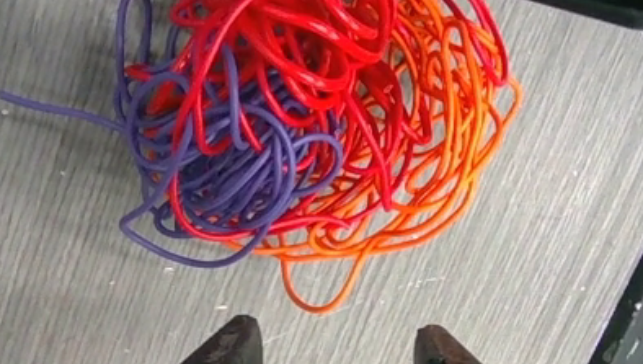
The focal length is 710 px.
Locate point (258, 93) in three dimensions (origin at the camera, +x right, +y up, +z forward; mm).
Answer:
(-14, 19, 158)

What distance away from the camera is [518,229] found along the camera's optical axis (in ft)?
0.878

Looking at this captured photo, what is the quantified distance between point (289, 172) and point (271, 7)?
36 millimetres

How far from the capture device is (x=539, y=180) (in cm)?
26.5

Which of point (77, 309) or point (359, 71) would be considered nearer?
point (359, 71)

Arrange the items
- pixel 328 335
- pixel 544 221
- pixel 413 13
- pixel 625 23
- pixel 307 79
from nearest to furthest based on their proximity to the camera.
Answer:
pixel 625 23
pixel 307 79
pixel 413 13
pixel 328 335
pixel 544 221

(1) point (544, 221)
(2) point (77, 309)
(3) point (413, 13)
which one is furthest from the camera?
(1) point (544, 221)

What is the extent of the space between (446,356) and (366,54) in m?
0.072

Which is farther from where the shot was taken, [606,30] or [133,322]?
[606,30]

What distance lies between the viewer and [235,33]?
0.151 metres

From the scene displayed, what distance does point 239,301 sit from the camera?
0.747ft

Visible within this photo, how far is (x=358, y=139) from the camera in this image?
0.568ft

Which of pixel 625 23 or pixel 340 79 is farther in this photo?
pixel 340 79

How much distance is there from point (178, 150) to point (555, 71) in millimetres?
155

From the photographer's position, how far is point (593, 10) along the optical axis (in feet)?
0.331

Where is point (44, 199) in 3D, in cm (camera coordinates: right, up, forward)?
(-7.6, -0.5, 19.6)

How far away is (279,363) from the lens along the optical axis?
9.46 inches

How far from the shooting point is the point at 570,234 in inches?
11.00

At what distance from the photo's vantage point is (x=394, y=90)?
176mm

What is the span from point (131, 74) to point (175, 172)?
29 millimetres

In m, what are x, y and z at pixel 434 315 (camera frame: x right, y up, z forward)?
(0.043, -0.051, 0.262)

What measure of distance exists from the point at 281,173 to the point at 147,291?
77 millimetres

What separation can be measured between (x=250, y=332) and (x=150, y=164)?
0.175 feet
